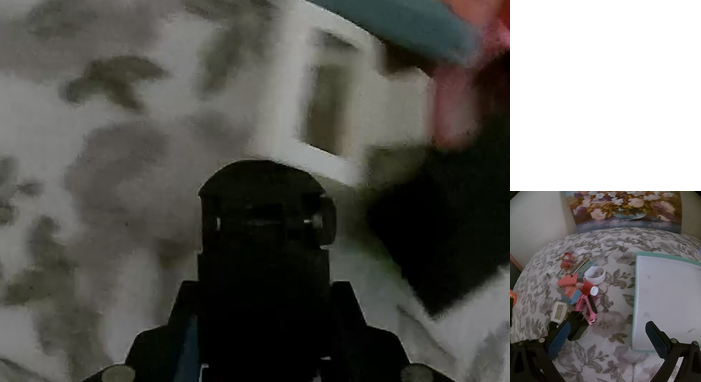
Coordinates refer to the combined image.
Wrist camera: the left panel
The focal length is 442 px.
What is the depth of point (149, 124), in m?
0.122
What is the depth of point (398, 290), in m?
0.122
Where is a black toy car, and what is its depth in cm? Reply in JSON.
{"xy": [264, 299], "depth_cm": 10.3}
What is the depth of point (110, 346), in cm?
11.1
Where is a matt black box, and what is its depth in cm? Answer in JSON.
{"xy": [465, 219], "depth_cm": 10.5}
